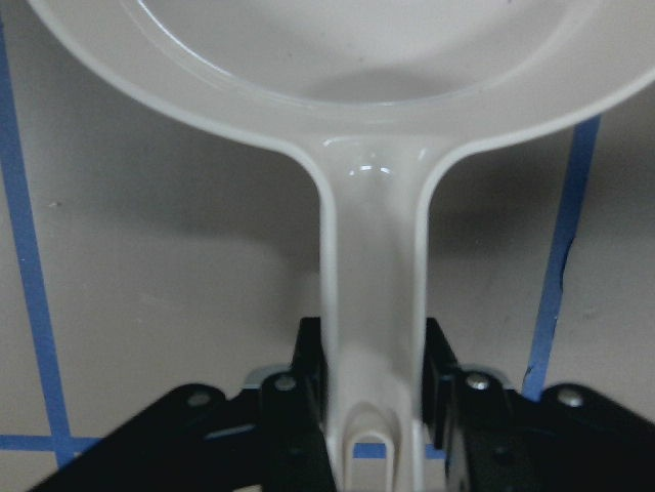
Quick one: pixel (x=266, y=55) or pixel (x=202, y=397), which is farther out from the camera? Return JSON.
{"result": "pixel (x=266, y=55)"}
Camera-to-pixel (x=382, y=467) range? Measure in cm. Return JSON.
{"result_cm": 24.1}
is pixel (x=567, y=190) further away than 51 cm from cam
Return JSON.
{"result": false}
From where this photo was taken, how far away is pixel (x=186, y=164)? Measure in cm. Return JSON.
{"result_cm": 20.1}
Pixel (x=215, y=42) is less than 10 cm from camera, true? Return JSON.
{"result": false}
How much distance separates the camera from pixel (x=515, y=372)? Measure in cm. Return JSON.
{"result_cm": 22.8}
How far is it from pixel (x=515, y=372) over to pixel (x=567, y=190)? Measure in cm. Return JSON.
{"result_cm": 8.9}
